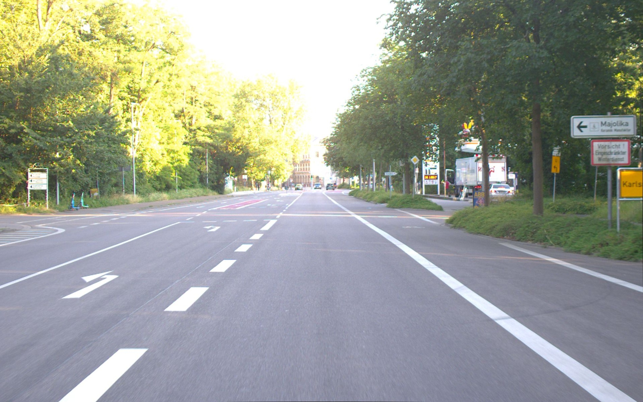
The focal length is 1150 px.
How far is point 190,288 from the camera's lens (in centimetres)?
1652

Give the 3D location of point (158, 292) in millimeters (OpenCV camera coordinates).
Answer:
(-2235, 1329, 15985)

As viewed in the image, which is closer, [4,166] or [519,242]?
[519,242]

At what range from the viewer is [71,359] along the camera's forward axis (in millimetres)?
9983

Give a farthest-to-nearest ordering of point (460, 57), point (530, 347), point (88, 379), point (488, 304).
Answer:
1. point (460, 57)
2. point (488, 304)
3. point (530, 347)
4. point (88, 379)

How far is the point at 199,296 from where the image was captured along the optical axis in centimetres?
1539

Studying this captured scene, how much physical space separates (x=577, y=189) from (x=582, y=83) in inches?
1741

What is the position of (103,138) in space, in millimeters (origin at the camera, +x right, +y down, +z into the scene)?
(-14002, -3783, 74640)

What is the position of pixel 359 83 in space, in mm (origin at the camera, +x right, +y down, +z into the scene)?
(2559, -7232, 73459)

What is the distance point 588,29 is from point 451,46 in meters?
4.43

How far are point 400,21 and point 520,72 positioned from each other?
12.7ft

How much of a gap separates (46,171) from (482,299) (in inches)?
2246

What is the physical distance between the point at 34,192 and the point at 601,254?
162 ft

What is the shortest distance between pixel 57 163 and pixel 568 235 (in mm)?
45341

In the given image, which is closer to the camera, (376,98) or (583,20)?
(583,20)

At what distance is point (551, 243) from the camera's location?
94.7 feet

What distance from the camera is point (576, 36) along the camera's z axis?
2806cm

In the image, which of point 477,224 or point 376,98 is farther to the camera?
point 376,98

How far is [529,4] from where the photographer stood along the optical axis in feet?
102

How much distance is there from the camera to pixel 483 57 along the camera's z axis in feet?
91.1

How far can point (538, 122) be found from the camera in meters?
33.7

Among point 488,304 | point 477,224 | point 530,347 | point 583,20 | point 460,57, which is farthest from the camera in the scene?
point 477,224

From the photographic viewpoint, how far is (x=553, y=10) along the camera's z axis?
96.6 feet
